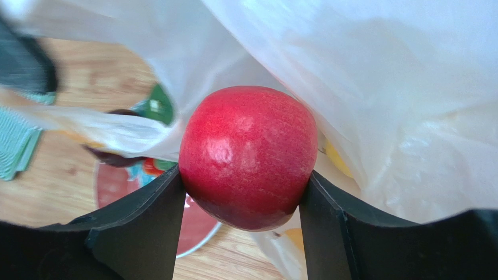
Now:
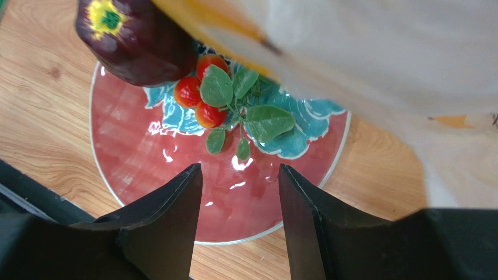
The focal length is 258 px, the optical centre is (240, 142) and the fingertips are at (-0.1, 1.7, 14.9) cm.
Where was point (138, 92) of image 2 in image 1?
[122, 172]
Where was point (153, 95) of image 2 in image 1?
[132, 172]
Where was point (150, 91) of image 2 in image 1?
[130, 170]
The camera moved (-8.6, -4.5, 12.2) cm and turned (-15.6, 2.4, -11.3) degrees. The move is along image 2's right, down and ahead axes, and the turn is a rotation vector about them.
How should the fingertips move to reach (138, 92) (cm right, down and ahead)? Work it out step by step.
Same point in image 1: (122, 172)
Lens distortion: small
Without the rotation = (122, 172) rotated by (15.6, -2.4, 11.3) degrees = (110, 76)
Shift in x = 110 - 138 = -28 px
Pixels from centre = 110 - 240 = -130 px
Depth = (focal length · move right - pixels from centre · move ahead) / shift = (258 · (-8.6) - (-130) · 12.2) / (-28) = (-2218.8 - (-1586)) / (-28) = -632.8 / (-28) = 22.6 cm
Right of the camera = (x - centre x) · depth / focal length = (138 - 240) · 22.6 / 258 = -8.9 cm
Down from the camera = (y - centre y) · depth / focal length = (92 - 142) · 22.6 / 258 = -4.4 cm
Offset = (right, down, depth) - fingertips = (-8.9, -4.4, 22.6) - (-0.1, 1.7, 14.9) = (-8.8, -6.1, 7.7) cm
If I closed now, would that point be between the fingertips? no
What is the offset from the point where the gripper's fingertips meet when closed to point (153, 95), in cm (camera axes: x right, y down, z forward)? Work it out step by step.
Same point in image 1: (132, 172)
Lens distortion: small
Without the rotation = (132, 172) rotated by (15.6, -2.4, 11.3) degrees = (120, 78)
Shift in x = 120 - 153 = -33 px
Pixels from centre = 120 - 240 = -120 px
Depth = (focal length · move right - pixels from centre · move ahead) / shift = (258 · (-8.6) - (-120) · 12.2) / (-33) = (-2218.8 - (-1464)) / (-33) = -754.8 / (-33) = 22.9 cm
Right of the camera = (x - centre x) · depth / focal length = (153 - 240) · 22.9 / 258 = -7.7 cm
Down from the camera = (y - centre y) · depth / focal length = (95 - 142) · 22.9 / 258 = -4.2 cm
Offset = (right, down, depth) - fingertips = (-7.7, -4.2, 22.9) - (-0.1, 1.7, 14.9) = (-7.6, -5.9, 8.0) cm
If I closed now, would that point be between the fingertips? no
